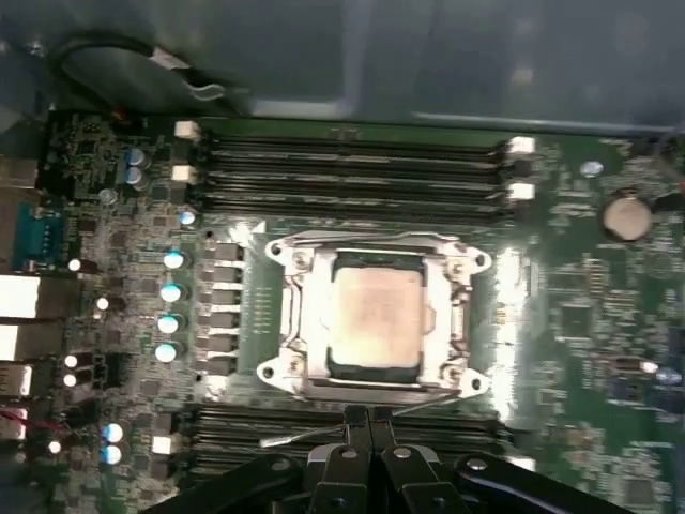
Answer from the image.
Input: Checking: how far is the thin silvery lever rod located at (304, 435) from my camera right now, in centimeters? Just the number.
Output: 18.9
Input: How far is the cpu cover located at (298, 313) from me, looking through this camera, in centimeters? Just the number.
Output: 19.3
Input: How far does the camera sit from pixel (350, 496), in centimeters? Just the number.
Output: 8.7
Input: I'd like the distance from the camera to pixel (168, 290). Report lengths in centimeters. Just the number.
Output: 18.9
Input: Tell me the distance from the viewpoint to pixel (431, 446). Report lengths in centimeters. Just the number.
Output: 18.8
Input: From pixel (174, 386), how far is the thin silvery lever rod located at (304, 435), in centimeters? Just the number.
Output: 6.3
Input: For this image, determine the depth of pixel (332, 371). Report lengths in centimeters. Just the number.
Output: 19.0
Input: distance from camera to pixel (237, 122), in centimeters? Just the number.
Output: 20.4
